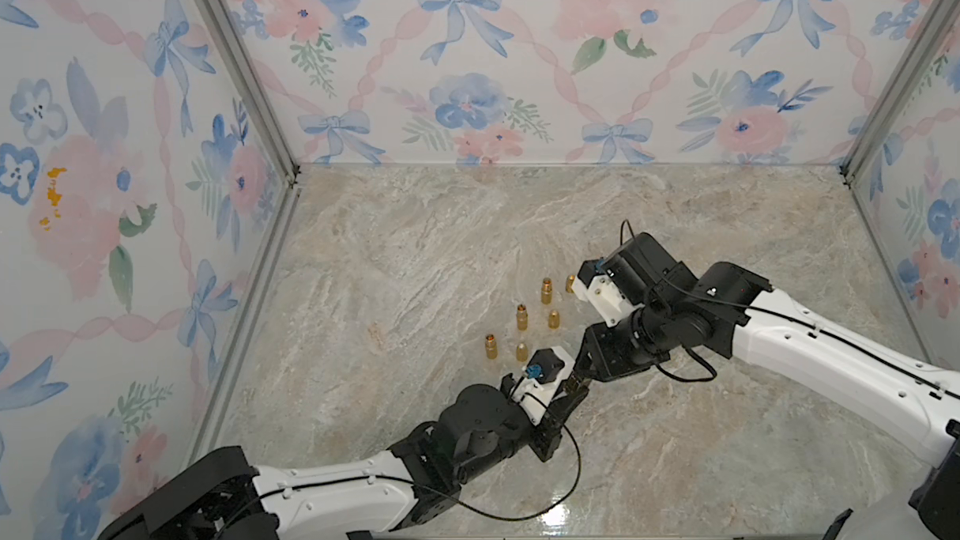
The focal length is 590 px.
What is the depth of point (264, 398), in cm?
92.1
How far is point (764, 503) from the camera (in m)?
0.826
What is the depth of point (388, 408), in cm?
91.1
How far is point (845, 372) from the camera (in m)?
0.484
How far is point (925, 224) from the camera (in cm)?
105.0
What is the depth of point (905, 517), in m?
0.521
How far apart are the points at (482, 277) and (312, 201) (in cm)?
39.9
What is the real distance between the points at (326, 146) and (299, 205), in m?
0.137
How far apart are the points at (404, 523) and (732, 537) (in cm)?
47.5
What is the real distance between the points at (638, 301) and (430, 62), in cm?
65.8
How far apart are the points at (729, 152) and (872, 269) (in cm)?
35.6
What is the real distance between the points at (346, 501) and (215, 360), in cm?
60.6
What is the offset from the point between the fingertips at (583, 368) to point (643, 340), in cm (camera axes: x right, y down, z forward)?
5.7, -6.1, -12.1
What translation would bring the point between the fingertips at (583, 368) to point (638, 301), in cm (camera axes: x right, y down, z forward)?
4.8, -10.6, -14.2
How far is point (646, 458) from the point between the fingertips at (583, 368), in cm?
20.2
